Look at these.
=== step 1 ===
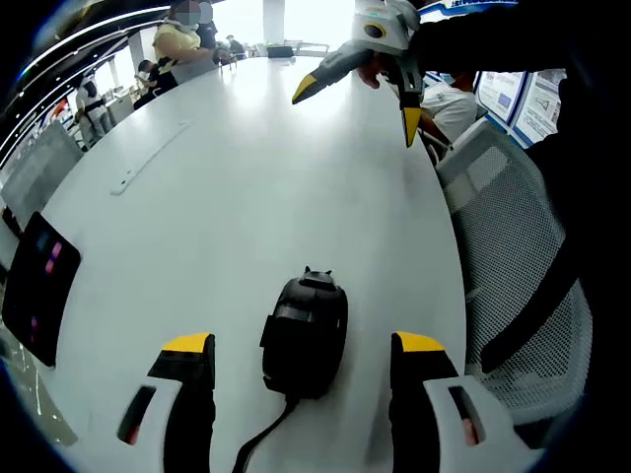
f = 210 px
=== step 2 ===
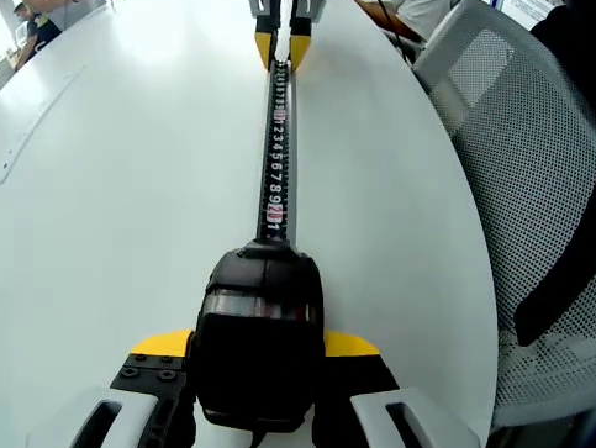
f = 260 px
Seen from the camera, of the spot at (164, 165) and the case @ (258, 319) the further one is the spot at (164, 165).
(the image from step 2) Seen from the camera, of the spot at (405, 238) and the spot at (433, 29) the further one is the spot at (433, 29).
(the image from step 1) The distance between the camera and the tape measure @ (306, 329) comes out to 0.101 m.
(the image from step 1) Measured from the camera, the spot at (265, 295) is 0.203 m away.
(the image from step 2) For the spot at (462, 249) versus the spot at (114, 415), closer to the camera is the spot at (114, 415).
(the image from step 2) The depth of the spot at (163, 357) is 0.079 m.
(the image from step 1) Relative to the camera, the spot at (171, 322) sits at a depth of 0.173 m.
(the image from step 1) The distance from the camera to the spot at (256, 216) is 0.257 m.
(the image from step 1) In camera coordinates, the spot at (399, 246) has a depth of 0.246 m.
